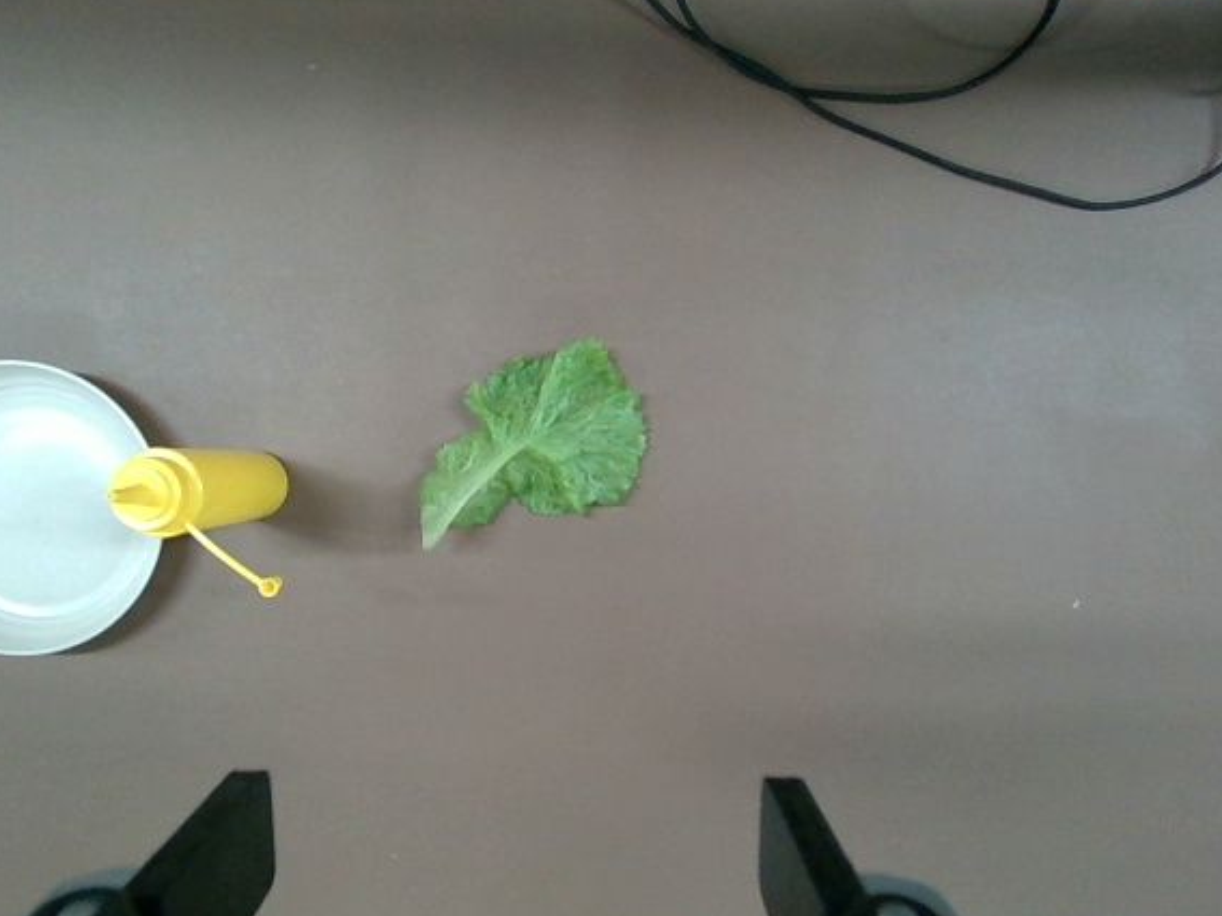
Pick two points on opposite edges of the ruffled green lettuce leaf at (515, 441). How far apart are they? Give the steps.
Real size ≈ 14.5 cm
Endpoints: (434, 460), (642, 413)
Size in pixels = √((642 - 434)² + (460 - 413)²) = 213 px
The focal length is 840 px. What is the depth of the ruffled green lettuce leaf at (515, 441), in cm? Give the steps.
Depth = focal length × real size / size in pixels = 840 × 14.5 / 213 = 57.2 cm
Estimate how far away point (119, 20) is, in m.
0.559
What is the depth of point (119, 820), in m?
0.592
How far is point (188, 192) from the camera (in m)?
0.566
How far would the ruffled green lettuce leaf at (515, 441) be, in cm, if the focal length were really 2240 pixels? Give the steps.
Depth = focal length × real size / size in pixels = 2240 × 14.5 / 213 = 152.5 cm
